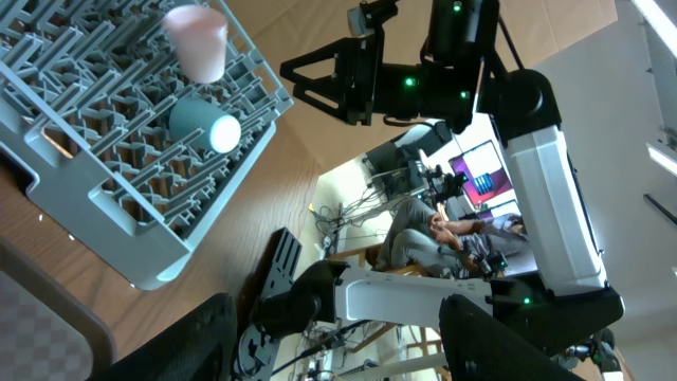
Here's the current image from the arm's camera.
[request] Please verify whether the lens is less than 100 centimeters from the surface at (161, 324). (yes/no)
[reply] yes
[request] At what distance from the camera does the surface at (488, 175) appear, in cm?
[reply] approx. 301.4 centimeters
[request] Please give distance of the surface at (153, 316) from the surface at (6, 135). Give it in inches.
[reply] approx. 9.3 inches
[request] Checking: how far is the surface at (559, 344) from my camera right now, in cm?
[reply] approx. 37.5 centimeters
